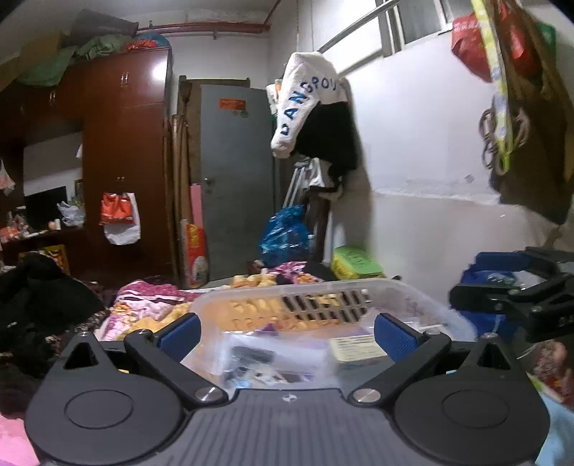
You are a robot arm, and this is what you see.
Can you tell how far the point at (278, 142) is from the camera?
1.15 meters.

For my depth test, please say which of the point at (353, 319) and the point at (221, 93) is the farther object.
The point at (221, 93).

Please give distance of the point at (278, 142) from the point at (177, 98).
1.93 meters.

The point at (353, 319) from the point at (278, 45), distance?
2.87 meters.

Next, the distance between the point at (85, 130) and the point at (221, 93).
1.37 meters.

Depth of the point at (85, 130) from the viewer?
1.63 meters.

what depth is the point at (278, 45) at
2.13 meters.

